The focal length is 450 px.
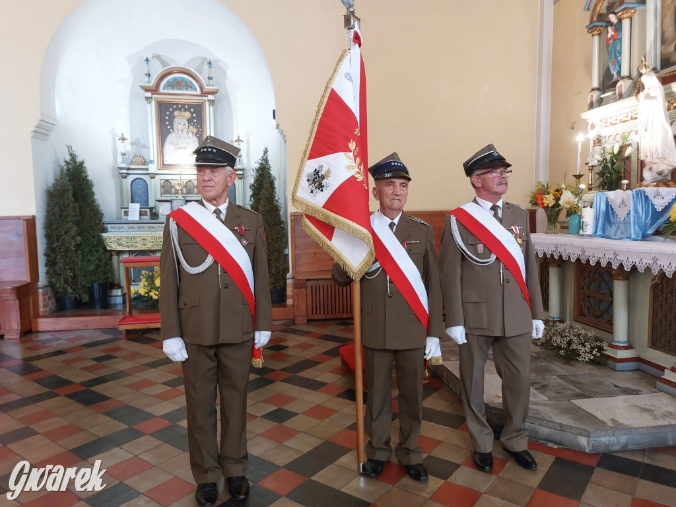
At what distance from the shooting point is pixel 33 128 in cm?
536

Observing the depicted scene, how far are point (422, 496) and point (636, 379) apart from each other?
212 cm

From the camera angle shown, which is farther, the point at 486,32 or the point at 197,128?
the point at 197,128

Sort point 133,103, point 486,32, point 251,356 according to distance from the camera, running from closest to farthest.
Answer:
point 251,356 → point 486,32 → point 133,103

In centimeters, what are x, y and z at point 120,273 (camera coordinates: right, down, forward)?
(-311, 29, 650)

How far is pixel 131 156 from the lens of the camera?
6875 mm

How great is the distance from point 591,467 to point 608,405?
0.63 metres

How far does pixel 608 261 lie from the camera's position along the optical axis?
352 centimetres

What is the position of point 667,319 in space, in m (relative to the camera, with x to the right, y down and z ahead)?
(2.39, 0.48, 3.31)

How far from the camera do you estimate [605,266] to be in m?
3.68

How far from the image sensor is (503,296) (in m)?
2.35

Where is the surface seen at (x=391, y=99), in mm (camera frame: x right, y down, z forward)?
(670, -1920, 5664)

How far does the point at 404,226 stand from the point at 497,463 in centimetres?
136

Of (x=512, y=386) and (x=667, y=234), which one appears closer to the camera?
(x=512, y=386)

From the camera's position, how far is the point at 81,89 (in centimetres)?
649

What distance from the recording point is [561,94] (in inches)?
214

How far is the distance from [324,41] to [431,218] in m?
2.53

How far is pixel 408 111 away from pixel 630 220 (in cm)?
297

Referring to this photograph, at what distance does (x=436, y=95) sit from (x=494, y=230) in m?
3.86

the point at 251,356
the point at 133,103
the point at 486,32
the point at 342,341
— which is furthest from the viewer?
the point at 133,103

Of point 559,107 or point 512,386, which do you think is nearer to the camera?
point 512,386

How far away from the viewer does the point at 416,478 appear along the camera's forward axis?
7.38 feet

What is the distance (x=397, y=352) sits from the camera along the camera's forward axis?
227 centimetres
